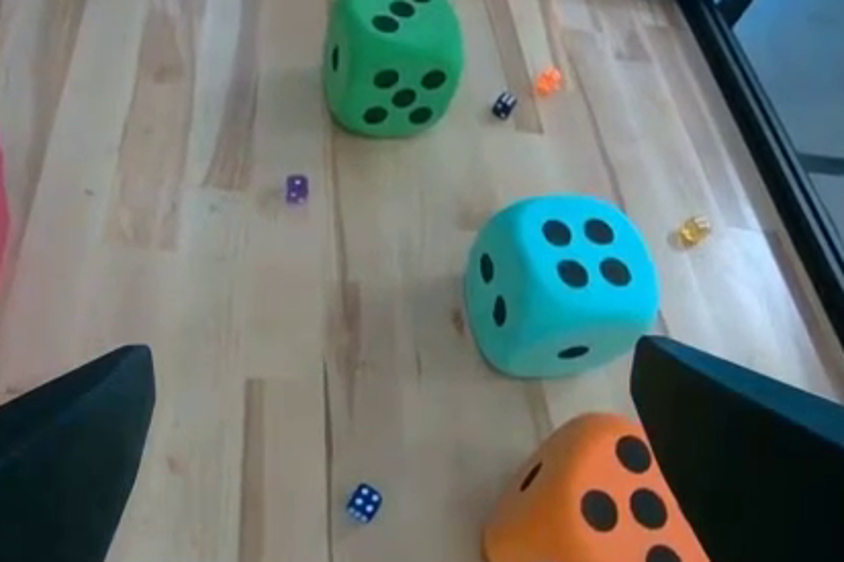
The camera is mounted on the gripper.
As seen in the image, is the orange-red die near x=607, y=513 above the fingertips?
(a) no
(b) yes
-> a
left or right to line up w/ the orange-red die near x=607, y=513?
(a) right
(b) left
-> a
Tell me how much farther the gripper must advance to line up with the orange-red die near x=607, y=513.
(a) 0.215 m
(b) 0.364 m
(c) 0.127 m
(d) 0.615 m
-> c
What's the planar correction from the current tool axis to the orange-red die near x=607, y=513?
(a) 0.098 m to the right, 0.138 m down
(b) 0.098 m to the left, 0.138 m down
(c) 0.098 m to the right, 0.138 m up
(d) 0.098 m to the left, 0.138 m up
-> a
